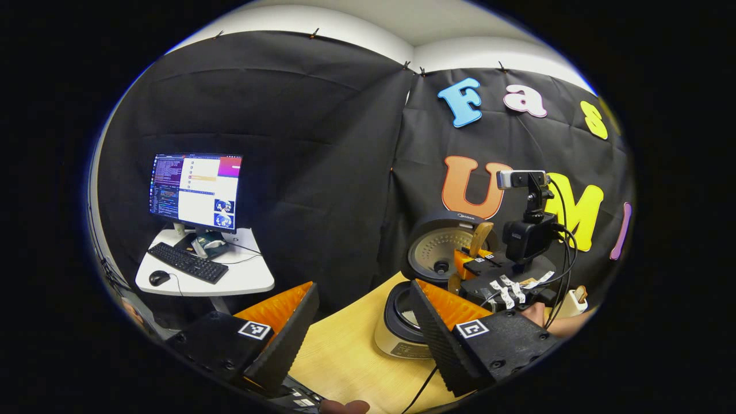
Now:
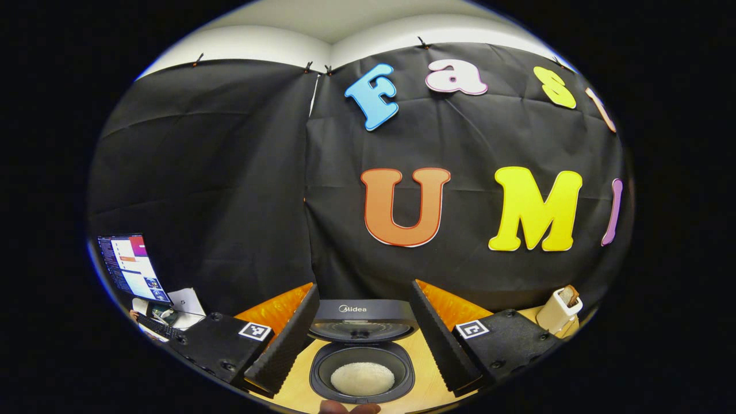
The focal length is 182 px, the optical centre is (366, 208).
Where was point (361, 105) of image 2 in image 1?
[452, 107]
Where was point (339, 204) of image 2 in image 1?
[422, 179]
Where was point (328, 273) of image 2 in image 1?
[391, 237]
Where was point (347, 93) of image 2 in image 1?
[440, 94]
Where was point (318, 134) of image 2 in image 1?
[413, 120]
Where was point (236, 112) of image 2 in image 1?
[348, 85]
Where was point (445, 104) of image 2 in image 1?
[515, 119]
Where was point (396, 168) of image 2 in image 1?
[474, 159]
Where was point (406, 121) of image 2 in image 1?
[485, 125]
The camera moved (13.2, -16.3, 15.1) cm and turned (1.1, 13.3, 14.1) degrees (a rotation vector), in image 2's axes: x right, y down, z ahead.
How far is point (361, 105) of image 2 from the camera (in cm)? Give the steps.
Same point in image 1: (452, 107)
Lens distortion: too large to triangulate
Depth ≈ 67.6 cm
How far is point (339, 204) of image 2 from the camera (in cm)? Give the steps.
Same point in image 1: (422, 179)
Lens distortion: small
Corrected for the turn = (422, 179) rotated by (-1.1, -13.3, -14.1) degrees = (371, 176)
Parallax in x = 371 - 339 = 32 px
Pixels from centre = 371 - 366 = 5 px
Depth = (focal length * move right - pixels from centre * move ahead) / parallax = (182 * 13.2 - 5 * 15.1) / 32 = (2402.4 - 75.5) / 32 = 2326.9 / 32 = 72.7 cm
